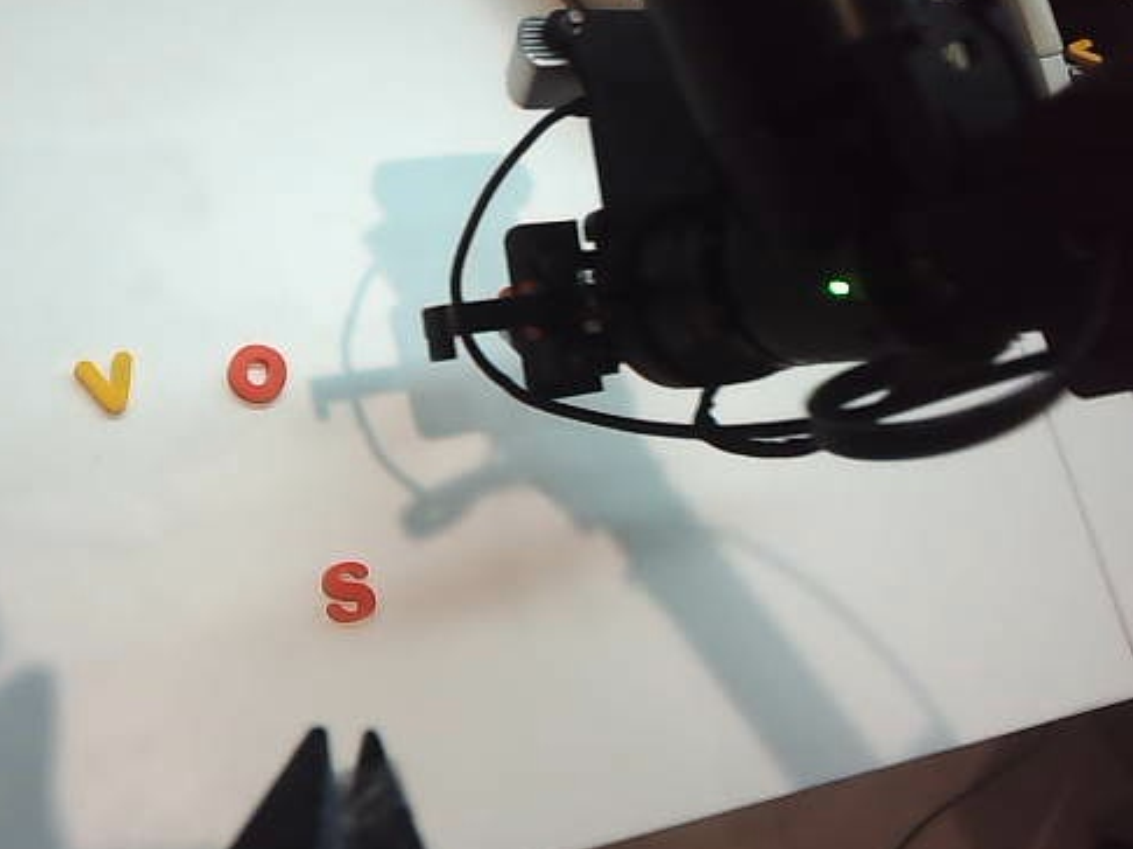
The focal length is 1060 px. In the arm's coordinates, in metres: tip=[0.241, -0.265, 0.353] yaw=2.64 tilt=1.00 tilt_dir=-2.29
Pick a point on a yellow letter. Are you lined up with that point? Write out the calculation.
Yellow letter: pixel (108, 383)
Spot straight below the gripper: (110, 835)
Offset right in the picture ≈ -0.027 m
Offset up in the picture ≈ 0.161 m
Picture right, in the arm's axes = (cos(yaw), sin(yaw)) = (cos(2.64), sin(2.64)) = (-0.877, 0.481)
Picture up, in the arm's axes = (-sin(yaw), cos(yaw)) = (-0.481, -0.877)
Move = offset right × picture right + offset up × picture up = -0.027 × (-0.877, 0.481) + 0.161 × (-0.481, -0.877) = (-0.054, -0.154) m
New position = tip + move = (0.241, -0.265) + (-0.054, -0.154) = (0.187, -0.419) m
Distance to move = √((-0.054)² + (-0.154)²) = 0.163 m
Lined up (within 0.02 m)? 0.163 ≥ 0.02, so no
